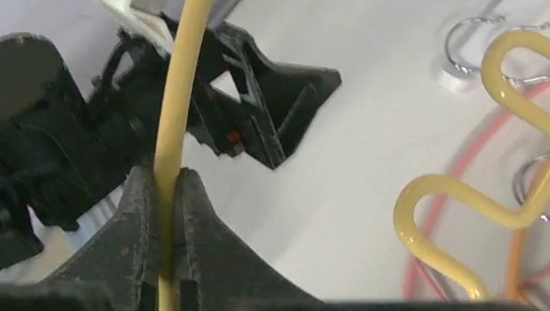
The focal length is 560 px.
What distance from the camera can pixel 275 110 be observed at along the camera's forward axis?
35.2 centimetres

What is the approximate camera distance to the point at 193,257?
0.088m

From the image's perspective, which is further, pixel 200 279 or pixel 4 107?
pixel 4 107

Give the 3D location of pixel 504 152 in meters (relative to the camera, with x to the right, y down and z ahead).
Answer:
(0.189, -0.004, 0.510)

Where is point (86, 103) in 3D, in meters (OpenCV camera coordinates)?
(-0.114, -0.031, 0.322)

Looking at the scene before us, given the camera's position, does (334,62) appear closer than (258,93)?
No

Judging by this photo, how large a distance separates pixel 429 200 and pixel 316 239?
0.112m

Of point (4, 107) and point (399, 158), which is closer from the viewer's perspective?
point (4, 107)

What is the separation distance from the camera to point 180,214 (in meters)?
0.108

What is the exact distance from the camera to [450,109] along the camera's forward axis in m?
0.541

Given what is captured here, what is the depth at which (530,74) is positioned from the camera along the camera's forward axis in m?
0.517

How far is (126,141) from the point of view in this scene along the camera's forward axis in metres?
0.324

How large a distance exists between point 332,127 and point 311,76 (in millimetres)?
228

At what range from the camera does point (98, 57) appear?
0.707m

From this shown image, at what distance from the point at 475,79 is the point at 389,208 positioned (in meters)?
0.138

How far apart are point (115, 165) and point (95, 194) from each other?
0.80 inches

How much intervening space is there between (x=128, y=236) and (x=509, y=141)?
472mm

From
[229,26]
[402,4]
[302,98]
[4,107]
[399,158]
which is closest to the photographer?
[4,107]

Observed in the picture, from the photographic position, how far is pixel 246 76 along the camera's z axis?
0.317 meters

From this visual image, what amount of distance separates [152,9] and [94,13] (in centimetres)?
40.4

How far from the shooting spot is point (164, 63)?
0.334 m

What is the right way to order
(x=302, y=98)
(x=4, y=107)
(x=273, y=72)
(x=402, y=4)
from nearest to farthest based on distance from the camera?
(x=4, y=107) < (x=273, y=72) < (x=302, y=98) < (x=402, y=4)

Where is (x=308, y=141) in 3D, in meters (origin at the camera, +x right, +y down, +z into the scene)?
(0.032, -0.016, 0.601)
